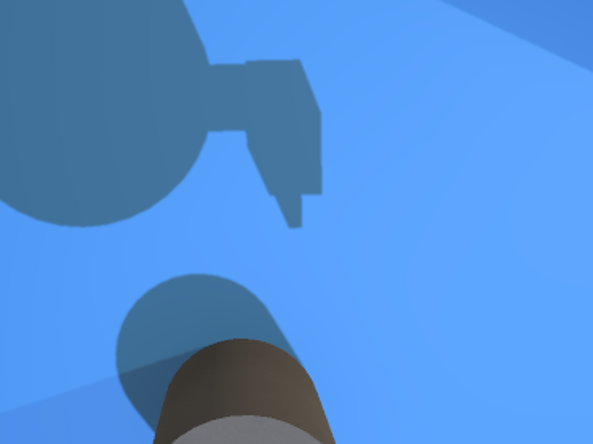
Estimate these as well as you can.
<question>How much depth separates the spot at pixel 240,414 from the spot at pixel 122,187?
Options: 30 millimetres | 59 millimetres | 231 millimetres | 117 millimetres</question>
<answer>59 millimetres</answer>
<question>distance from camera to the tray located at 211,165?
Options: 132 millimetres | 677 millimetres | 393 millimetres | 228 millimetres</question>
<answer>228 millimetres</answer>
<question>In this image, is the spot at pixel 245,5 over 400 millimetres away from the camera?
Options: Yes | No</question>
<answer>No</answer>
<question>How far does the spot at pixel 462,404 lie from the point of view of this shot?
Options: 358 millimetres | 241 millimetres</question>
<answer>241 millimetres</answer>
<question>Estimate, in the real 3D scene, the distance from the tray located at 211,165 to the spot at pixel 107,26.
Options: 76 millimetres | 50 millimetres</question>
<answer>50 millimetres</answer>
